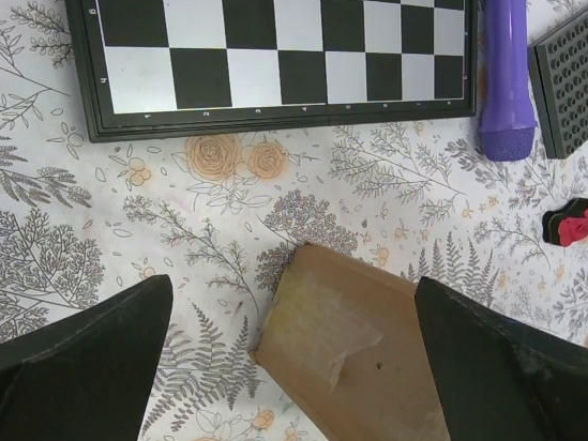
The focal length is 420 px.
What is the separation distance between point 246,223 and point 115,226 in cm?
9.0

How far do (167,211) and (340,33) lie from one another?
0.570 feet

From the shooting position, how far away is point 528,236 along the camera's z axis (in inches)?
18.83

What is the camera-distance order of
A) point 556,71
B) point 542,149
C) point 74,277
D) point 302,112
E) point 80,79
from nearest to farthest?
point 80,79 < point 74,277 < point 302,112 < point 556,71 < point 542,149

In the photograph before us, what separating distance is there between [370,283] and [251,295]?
0.110 metres

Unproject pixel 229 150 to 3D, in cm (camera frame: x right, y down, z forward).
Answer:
(-4.5, -4.9, 29.7)

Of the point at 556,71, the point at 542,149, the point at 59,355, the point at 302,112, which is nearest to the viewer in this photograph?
the point at 59,355

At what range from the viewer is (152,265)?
283 millimetres

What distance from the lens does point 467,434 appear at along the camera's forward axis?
4.12 inches

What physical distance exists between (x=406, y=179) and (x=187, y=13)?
0.734 ft

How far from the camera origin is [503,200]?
1.468 feet

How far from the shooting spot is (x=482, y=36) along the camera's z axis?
391 millimetres

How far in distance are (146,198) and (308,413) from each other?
0.557 feet

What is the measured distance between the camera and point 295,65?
0.947 ft

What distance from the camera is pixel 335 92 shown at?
0.307 meters

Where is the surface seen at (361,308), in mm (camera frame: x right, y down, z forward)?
(39, 51, 242)

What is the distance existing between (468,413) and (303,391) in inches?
6.58

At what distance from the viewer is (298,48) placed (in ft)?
0.945

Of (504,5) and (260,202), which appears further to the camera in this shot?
(504,5)

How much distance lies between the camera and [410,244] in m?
0.391

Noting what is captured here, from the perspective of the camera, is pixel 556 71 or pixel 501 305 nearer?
pixel 556 71

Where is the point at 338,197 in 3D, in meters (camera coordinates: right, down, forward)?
(0.037, -0.019, 0.346)

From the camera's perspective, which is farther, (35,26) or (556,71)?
(556,71)
